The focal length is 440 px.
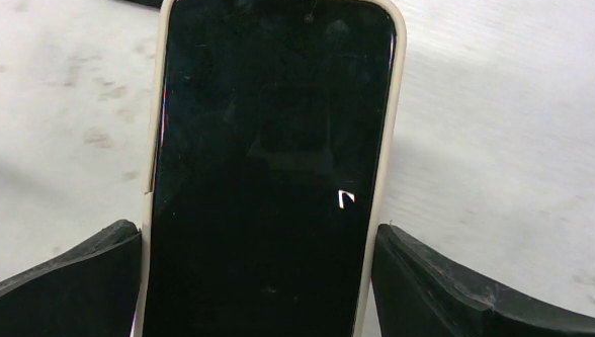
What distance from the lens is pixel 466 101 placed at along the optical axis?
23.6cm

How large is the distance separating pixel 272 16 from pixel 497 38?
15.7cm

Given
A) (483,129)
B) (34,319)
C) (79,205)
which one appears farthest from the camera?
(79,205)

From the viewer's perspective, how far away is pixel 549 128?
0.226m

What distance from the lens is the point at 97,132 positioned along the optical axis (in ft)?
0.892

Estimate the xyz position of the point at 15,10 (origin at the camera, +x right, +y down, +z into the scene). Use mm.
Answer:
(-203, -114, 302)

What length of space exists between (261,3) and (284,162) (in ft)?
0.156

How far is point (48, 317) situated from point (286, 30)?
9.7cm

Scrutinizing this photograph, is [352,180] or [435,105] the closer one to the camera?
[352,180]

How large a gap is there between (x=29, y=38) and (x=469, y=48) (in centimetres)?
28.5

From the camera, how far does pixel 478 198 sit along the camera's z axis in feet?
0.742

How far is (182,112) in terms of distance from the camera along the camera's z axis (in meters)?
0.131

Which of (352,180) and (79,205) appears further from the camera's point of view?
(79,205)

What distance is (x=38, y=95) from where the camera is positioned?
0.935 feet

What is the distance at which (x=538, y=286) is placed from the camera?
0.703ft

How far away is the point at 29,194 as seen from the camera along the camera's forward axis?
0.894 ft

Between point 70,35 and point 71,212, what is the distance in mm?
121

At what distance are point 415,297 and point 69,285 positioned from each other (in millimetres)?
77

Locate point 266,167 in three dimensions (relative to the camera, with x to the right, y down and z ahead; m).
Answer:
(-0.010, 0.000, 0.134)

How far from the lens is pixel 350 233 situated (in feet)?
0.448

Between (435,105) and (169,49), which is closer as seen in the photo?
(169,49)

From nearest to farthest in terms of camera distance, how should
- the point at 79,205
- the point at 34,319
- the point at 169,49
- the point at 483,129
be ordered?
the point at 34,319 < the point at 169,49 < the point at 483,129 < the point at 79,205

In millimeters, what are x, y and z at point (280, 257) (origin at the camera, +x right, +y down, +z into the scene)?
(-5, 28, 136)
